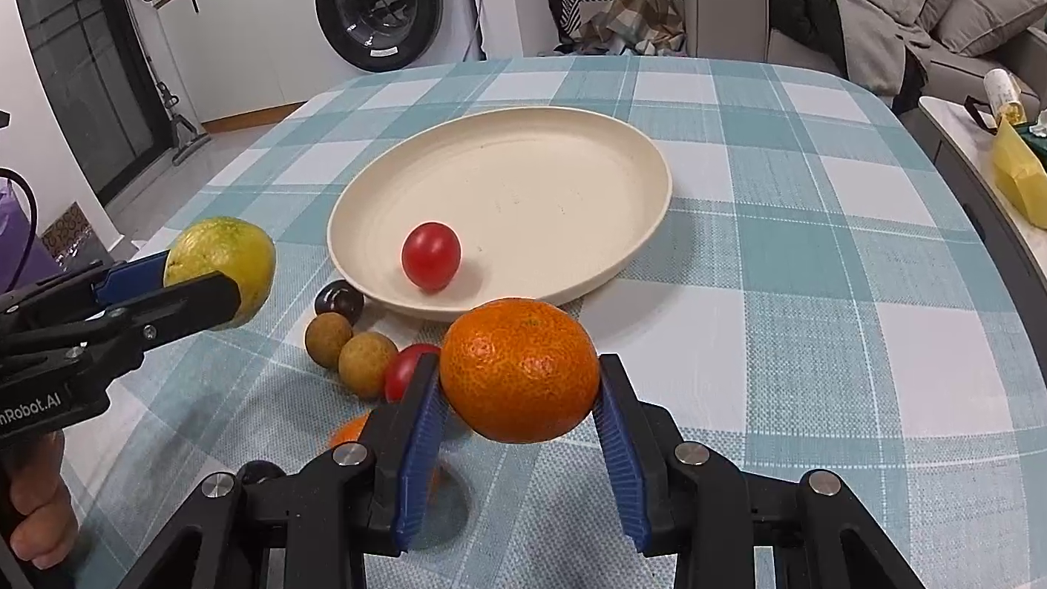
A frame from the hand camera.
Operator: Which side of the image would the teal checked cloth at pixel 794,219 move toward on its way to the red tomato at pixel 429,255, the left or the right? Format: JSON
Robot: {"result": "left"}
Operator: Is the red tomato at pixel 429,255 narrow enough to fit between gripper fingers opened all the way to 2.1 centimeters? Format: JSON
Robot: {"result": false}
